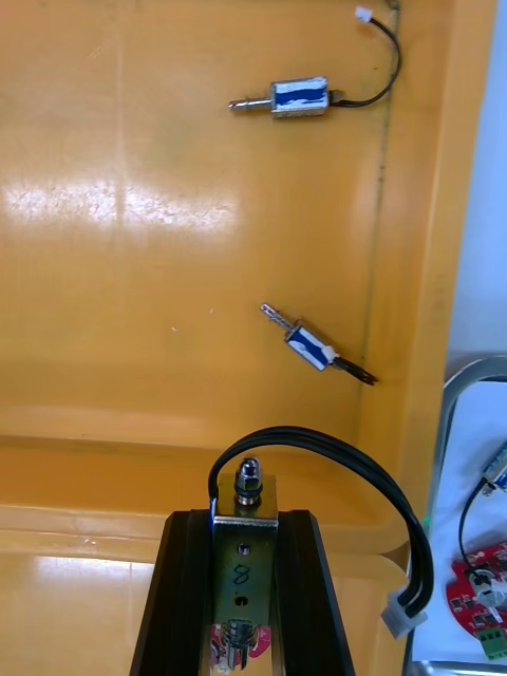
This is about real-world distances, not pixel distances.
- point-to-point distance point column 80, row 226–point column 158, row 405: 12.2cm.
- sensor-to-point column 198, row 17 distance: 22.7cm.
- relative depth point column 80, row 226 wrt point column 409, row 404: 5.6cm.
- distance from point column 54, row 376 to point column 400, row 538: 22.5cm.
- point column 54, row 376 distance from viewpoint: 27.0cm.
- lens-to-point column 158, row 405 distance: 27.0cm.
- deeper object, point column 183, row 330 vs point column 400, row 538: Point column 183, row 330.
